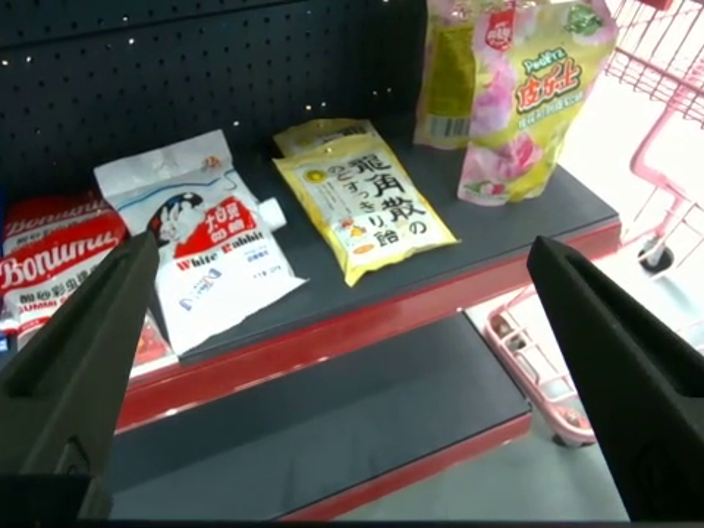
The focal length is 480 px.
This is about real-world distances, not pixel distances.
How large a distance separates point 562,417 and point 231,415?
53.9 cm

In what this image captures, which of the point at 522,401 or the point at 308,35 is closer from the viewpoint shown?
the point at 308,35

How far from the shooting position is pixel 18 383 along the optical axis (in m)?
0.076

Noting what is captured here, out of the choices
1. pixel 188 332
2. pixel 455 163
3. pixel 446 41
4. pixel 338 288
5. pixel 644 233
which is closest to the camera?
pixel 188 332

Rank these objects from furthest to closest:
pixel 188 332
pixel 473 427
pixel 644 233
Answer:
pixel 644 233
pixel 473 427
pixel 188 332

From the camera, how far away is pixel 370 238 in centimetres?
48.9

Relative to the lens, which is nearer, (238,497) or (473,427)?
(238,497)

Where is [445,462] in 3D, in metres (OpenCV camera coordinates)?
(0.150, 0.326, 0.800)

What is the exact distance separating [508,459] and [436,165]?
54.9 centimetres

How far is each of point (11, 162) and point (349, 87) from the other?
1.345 ft

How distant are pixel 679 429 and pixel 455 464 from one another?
0.817 metres

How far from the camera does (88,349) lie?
84 mm

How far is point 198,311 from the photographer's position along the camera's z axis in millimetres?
419

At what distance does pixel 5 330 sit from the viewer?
39.8 cm

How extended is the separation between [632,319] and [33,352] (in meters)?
0.115

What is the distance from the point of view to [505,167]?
1.760 ft

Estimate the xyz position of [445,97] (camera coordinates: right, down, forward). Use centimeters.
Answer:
(10.9, -19.9, 59.2)

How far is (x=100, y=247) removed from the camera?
41.3 cm

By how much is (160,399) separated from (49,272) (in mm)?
151

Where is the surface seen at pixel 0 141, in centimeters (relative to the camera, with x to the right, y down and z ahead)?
(-36.9, -12.9, 47.5)

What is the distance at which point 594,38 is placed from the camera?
50.8 centimetres

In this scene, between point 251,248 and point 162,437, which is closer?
point 251,248

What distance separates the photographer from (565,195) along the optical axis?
0.596 metres
